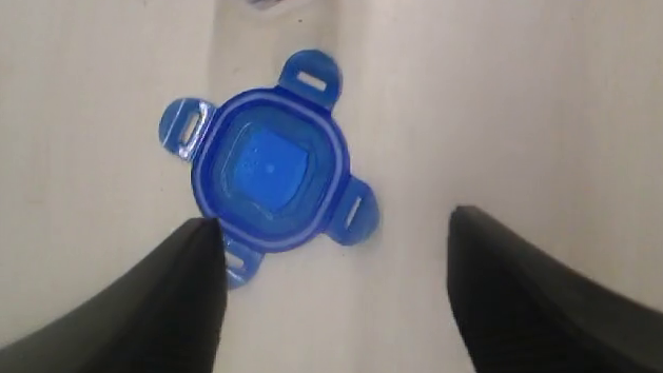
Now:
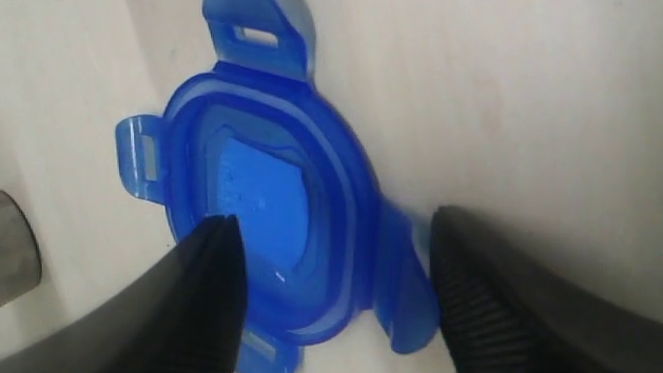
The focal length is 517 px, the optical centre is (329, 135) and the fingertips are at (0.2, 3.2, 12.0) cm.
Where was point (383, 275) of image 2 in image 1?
[339, 214]
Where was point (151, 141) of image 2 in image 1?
[196, 117]
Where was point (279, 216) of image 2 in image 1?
[280, 178]
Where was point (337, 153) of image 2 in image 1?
[341, 149]
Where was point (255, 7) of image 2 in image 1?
[321, 68]
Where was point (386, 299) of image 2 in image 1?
[339, 225]
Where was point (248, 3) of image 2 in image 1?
[317, 65]
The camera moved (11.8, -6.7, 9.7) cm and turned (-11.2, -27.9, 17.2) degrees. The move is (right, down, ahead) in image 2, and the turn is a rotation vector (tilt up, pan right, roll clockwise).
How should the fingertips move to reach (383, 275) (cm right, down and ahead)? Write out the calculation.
Match in image 1: (339, 214)
Lens distortion: small
Corrected for the turn = (339, 214) rotated by (11.2, 27.9, -17.2) degrees = (622, 66)
Parallax in x = 622 - 383 = 239 px
Pixels from centre = 622 - 329 = 293 px
Depth = (focal length × move right - pixels from centre × move ahead) / parallax = (517 × 11.8 - 293 × 9.7) / 239 = (6100.6 - 2842.1) / 239 = 3258.5 / 239 = 13.6 cm
Right of the camera = (x - centre x) × depth / focal length = (383 - 329) × 13.6 / 517 = 1.4 cm
Down from the camera = (y - centre y) × depth / focal length = (275 - 135) × 13.6 / 517 = 3.7 cm
Offset = (right, down, depth) - fingertips = (1.4, 3.7, 13.6) - (0.2, 3.2, 12.0) = (1.2, 0.5, 1.6) cm
If I closed now, would that point be between the fingertips? maybe
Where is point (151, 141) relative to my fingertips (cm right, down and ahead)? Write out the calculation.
Match in image 1: (196, 117)
Lens distortion: small
Corrected for the turn = (196, 117) rotated by (11.2, 27.9, -17.2) degrees = (434, 16)
Parallax in x = 434 - 151 = 283 px
Pixels from centre = 434 - 329 = 105 px
Depth = (focal length × move right - pixels from centre × move ahead) / parallax = (517 × 11.8 - 105 × 9.7) / 283 = (6100.6 - 1018.5) / 283 = 5082.1 / 283 = 18.0 cm
Right of the camera = (x - centre x) × depth / focal length = (151 - 329) × 18.0 / 517 = -6.2 cm
Down from the camera = (y - centre y) × depth / focal length = (141 - 135) × 18.0 / 517 = 0.2 cm
Offset = (right, down, depth) - fingertips = (-6.2, 0.2, 18.0) - (0.2, 3.2, 12.0) = (-6.4, -3.0, 6.0) cm
If I closed now, would that point be between the fingertips? no
